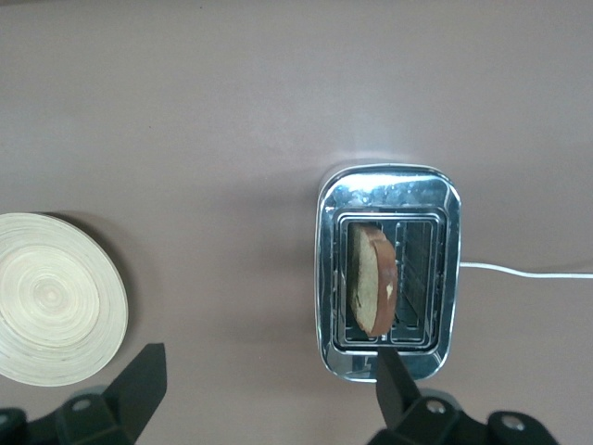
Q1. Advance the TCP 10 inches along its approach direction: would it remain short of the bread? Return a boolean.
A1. false

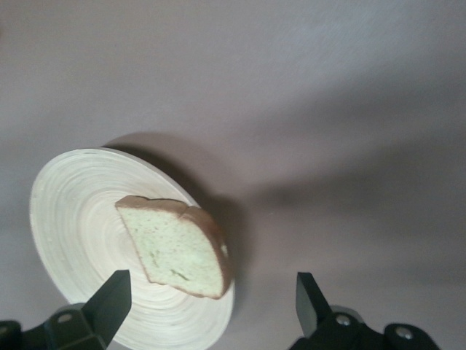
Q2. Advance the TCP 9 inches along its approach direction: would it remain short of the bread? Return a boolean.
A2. false

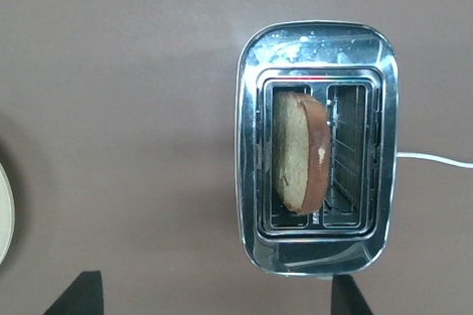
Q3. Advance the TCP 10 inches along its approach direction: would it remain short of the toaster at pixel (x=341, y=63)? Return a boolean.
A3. false

